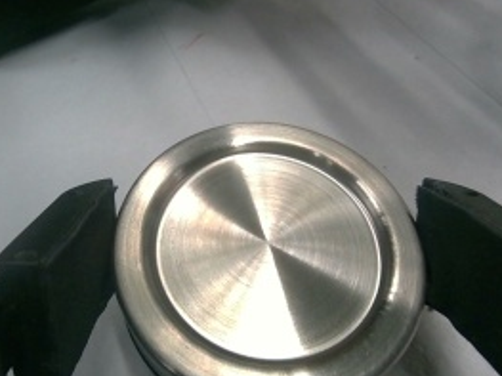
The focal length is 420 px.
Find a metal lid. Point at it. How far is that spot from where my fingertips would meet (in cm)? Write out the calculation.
Where the fingertips would meet: at (261, 205), depth ≈ 11.2 cm
Metal lid: at (270, 260), depth ≈ 8.1 cm
Ahead = object depth - fingertip depth = 8.1 - 11.2 = -3.1 cm
Right of the fingertips ≈ -0.1 cm
Down from the fingertips ≈ 0.9 cm
Straight-line distance = sqrt(ahead^2 + right^2 + down^2) = sqrt((-3.1)^2 + (-0.1)^2 + 0.9^2) = 3.2 cm
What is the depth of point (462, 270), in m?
0.079
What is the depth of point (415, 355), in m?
0.100
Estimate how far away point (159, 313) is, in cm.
7.5
